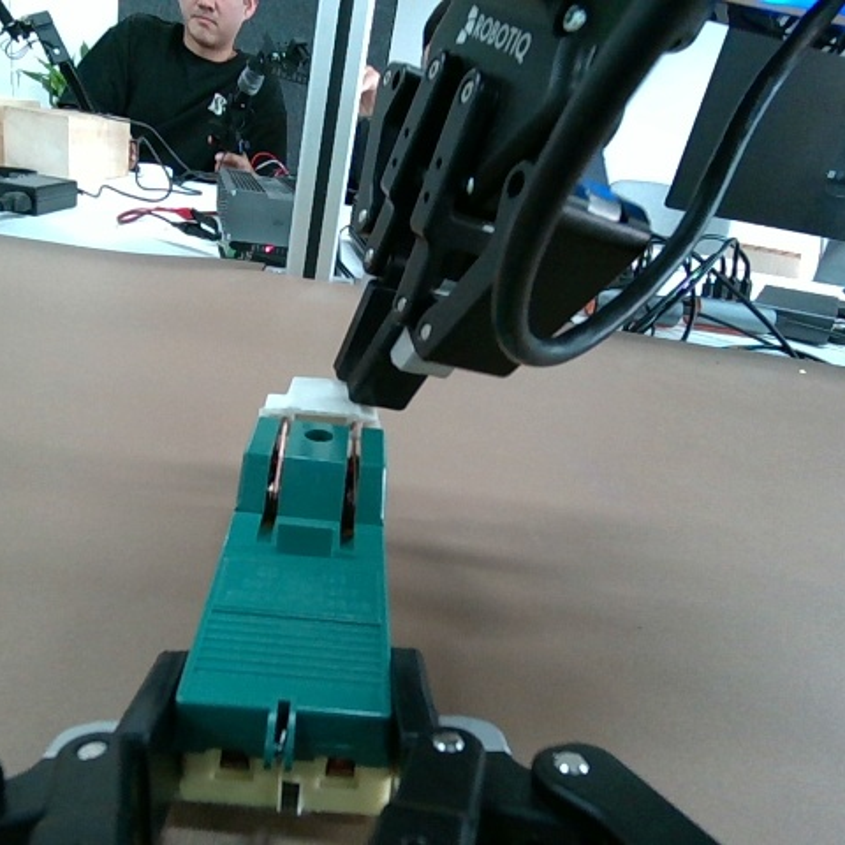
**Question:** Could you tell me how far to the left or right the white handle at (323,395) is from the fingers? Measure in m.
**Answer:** right: 0.007 m

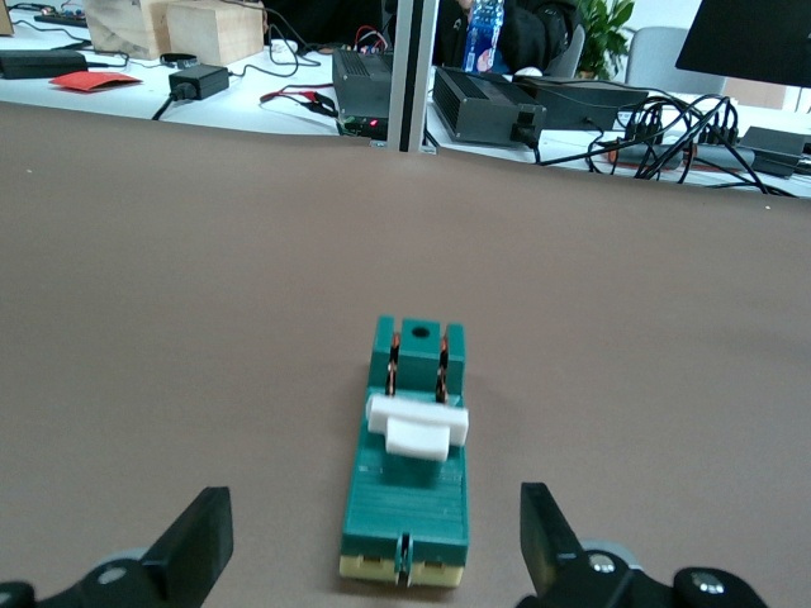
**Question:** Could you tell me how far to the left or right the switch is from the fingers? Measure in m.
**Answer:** right: 0.010 m

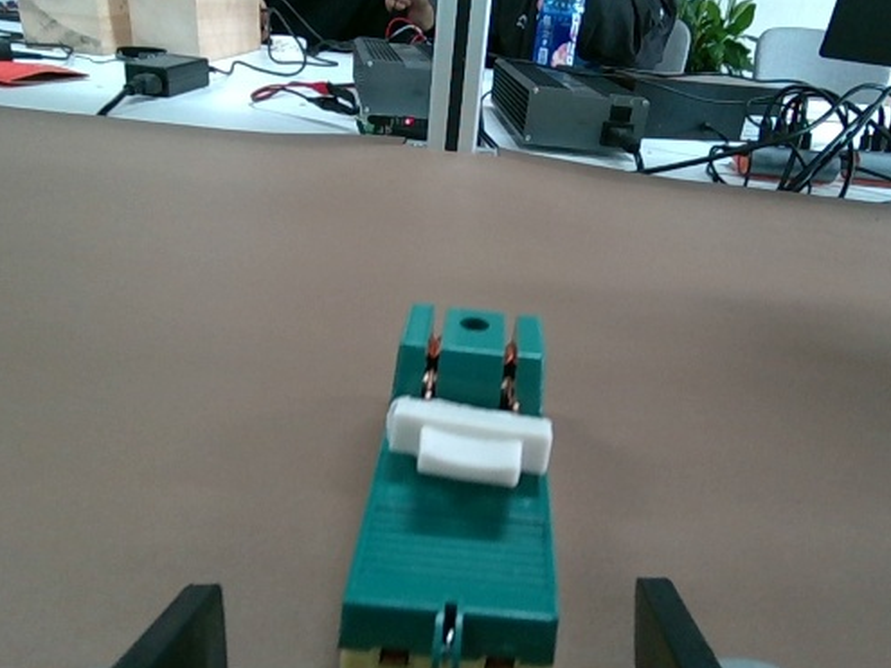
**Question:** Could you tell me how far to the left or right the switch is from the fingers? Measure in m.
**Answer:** right: 0.005 m

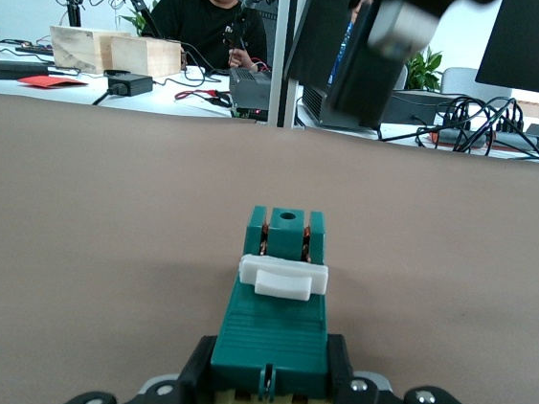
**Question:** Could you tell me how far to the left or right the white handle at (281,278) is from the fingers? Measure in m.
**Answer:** right: 0.005 m

